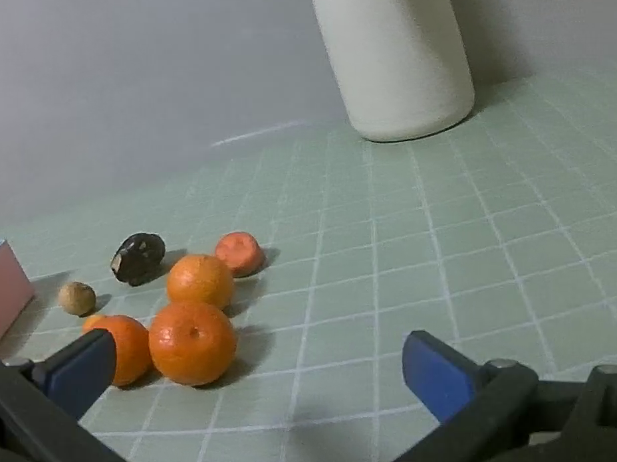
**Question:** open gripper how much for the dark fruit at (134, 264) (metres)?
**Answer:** 0.033 m

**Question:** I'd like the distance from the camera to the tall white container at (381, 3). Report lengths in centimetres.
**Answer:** 37.9 cm

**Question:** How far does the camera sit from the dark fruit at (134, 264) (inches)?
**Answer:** 14.1 in

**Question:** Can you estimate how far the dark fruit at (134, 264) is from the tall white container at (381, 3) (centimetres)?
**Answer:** 28.9 cm

